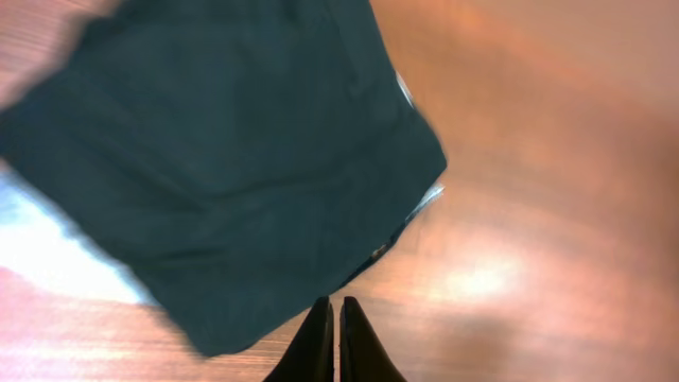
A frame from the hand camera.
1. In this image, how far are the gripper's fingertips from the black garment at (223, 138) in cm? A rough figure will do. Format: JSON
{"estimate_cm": 25}
